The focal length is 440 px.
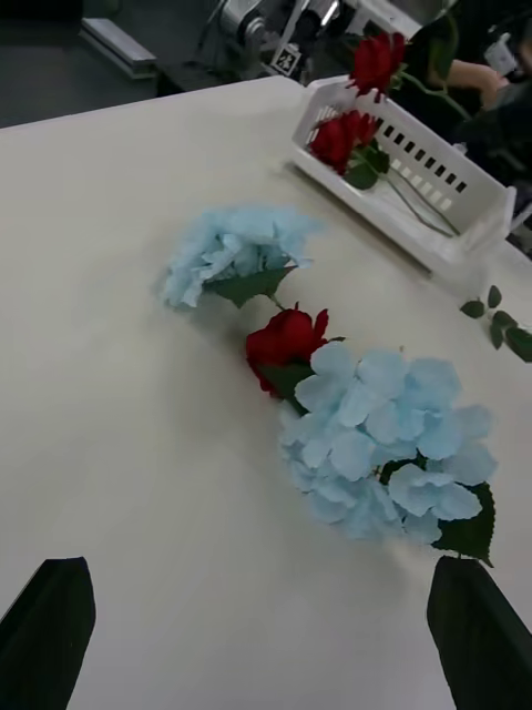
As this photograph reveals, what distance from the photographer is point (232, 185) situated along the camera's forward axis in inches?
23.38

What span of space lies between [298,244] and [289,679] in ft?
1.03

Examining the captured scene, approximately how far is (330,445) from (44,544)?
0.19 m

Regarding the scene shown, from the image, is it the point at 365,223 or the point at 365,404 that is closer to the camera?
the point at 365,404

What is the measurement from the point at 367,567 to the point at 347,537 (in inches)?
1.05

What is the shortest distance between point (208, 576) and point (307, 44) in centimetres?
214.2

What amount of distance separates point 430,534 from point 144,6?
3.80 meters

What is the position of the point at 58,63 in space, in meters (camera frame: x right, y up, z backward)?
(-0.990, 1.406, -2.071)

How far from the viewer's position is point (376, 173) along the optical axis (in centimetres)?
76.1

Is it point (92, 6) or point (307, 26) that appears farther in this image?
point (92, 6)

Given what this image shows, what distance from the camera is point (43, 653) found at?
0.277 feet

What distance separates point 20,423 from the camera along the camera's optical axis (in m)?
0.29

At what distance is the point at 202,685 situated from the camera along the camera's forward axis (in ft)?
0.83

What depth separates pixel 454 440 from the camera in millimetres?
279

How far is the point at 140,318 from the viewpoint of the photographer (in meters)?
0.39

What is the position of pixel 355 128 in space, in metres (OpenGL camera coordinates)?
(0.154, 0.382, -0.726)

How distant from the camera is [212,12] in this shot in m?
3.52

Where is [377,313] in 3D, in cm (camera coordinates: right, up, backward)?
(14.7, 5.4, -56.3)

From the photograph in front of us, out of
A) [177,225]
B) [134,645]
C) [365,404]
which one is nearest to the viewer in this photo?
[134,645]

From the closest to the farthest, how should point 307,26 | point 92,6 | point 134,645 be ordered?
point 134,645
point 307,26
point 92,6

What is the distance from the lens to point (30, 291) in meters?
0.36

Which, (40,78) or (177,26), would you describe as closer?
(40,78)

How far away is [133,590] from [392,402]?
0.20m
